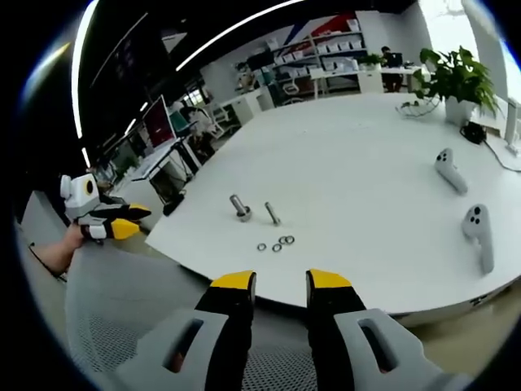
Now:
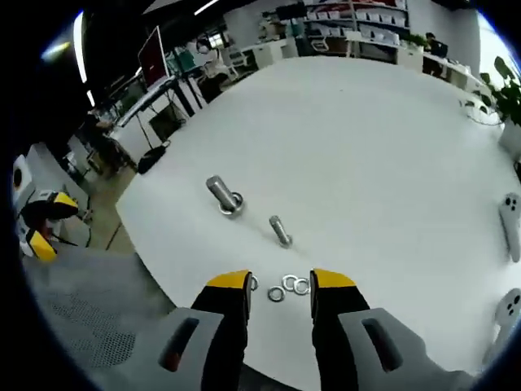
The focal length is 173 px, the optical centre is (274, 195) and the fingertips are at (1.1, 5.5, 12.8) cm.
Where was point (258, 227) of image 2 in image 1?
[259, 220]
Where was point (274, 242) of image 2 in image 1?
[270, 224]
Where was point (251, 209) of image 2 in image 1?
[255, 212]
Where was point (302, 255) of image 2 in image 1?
[287, 227]
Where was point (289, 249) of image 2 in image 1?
[279, 226]
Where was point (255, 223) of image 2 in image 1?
[258, 218]
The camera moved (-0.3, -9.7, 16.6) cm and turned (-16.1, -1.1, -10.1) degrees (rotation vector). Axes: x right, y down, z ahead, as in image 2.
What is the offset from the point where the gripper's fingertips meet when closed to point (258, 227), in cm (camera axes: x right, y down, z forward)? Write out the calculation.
Same point in image 1: (259, 220)
Lens distortion: small
Corrected for the turn = (259, 220) rotated by (16.1, 1.1, 10.1) degrees = (262, 169)
Parallax in y = 169 - 227 = -58 px
Pixels from centre = 169 - 195 = -26 px
Depth = (focal length * move down - pixels from centre * move ahead) / parallax = (173 * (-9.7) - (-26) * 16.6) / (-58) = (-1678.1 - (-431.6)) / (-58) = -1246.5 / (-58) = 21.5 cm
Right of the camera = (x - centre x) * depth / focal length = (258 - 274) * 21.5 / 173 = -2.0 cm
Down from the camera = (y - centre y) * depth / focal length = (227 - 195) * 21.5 / 173 = 4.0 cm
Offset = (right, down, depth) - fingertips = (-2.0, 4.0, 21.5) - (1.1, 5.5, 12.8) = (-3.1, -1.5, 8.7) cm
Would closing now pinch that exact spot? no
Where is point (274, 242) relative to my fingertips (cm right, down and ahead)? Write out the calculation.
Same point in image 1: (270, 224)
Lens distortion: small
Corrected for the turn = (270, 224) rotated by (16.1, 1.1, 10.1) degrees = (273, 174)
Parallax in y = 174 - 242 = -68 px
Pixels from centre = 174 - 195 = -21 px
Depth = (focal length * move down - pixels from centre * move ahead) / parallax = (173 * (-9.7) - (-21) * 16.6) / (-68) = (-1678.1 - (-348.6)) / (-68) = -1329.5 / (-68) = 19.6 cm
Right of the camera = (x - centre x) * depth / focal length = (274 - 274) * 19.6 / 173 = 0.0 cm
Down from the camera = (y - centre y) * depth / focal length = (242 - 195) * 19.6 / 173 = 5.3 cm
Offset = (right, down, depth) - fingertips = (0.0, 5.3, 19.6) - (1.1, 5.5, 12.8) = (-1.1, -0.2, 6.8) cm
Would closing now pinch that exact spot? no
